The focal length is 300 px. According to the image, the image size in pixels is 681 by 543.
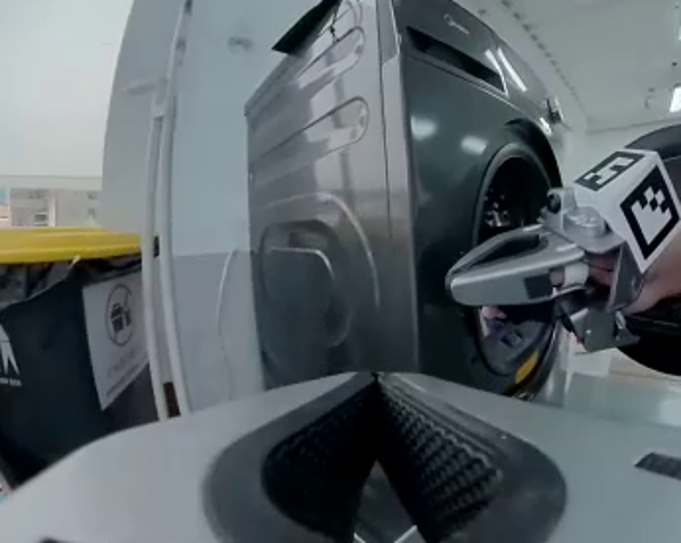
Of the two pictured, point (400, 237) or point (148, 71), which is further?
point (148, 71)

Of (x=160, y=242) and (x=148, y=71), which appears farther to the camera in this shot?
(x=148, y=71)

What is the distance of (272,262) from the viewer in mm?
542

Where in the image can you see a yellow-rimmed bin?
(32, 315)

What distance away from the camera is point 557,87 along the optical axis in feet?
8.765

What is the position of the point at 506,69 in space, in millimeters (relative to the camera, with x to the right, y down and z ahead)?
(244, -298, 337)

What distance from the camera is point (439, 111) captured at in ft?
0.859

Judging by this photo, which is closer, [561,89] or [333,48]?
[333,48]

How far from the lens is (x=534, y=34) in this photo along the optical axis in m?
2.003

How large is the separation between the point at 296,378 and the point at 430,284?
344mm

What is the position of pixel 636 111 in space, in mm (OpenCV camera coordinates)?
(4781, -2470, 2977)

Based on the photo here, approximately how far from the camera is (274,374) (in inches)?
24.70

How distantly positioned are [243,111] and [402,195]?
795 millimetres

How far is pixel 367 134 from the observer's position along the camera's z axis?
0.938 ft

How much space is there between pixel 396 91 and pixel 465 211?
0.481 ft

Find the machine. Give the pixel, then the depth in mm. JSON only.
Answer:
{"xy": [406, 215], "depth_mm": 261}

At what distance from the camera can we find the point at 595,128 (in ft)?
11.968

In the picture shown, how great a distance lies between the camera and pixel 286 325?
52.7 cm

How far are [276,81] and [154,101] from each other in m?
0.210
